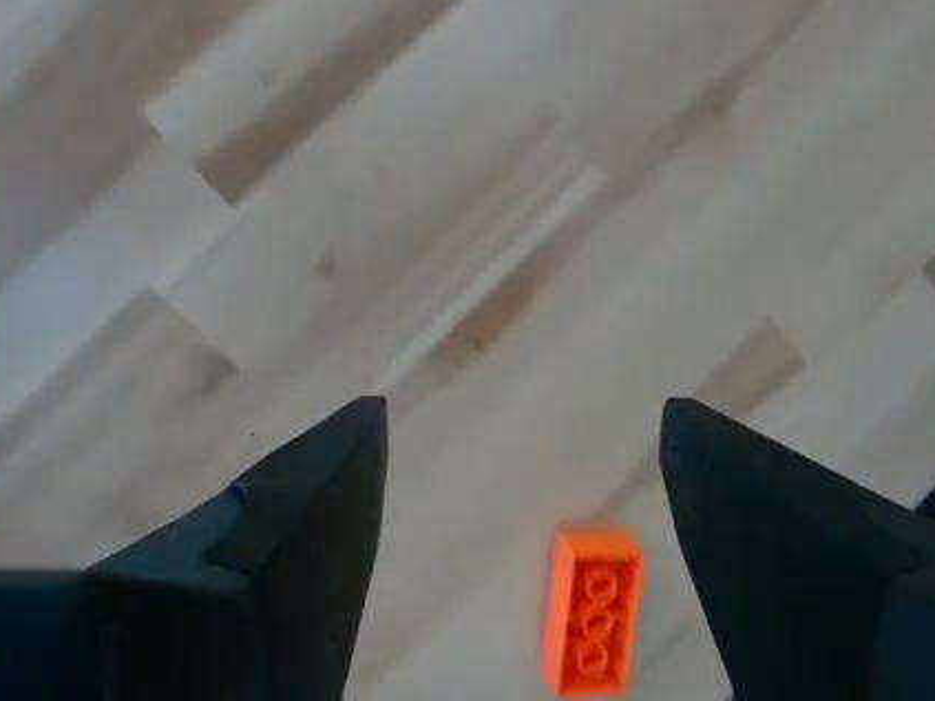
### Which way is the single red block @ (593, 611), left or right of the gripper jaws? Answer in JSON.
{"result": "right"}

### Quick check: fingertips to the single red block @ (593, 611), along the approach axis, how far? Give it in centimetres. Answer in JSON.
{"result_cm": 13.5}

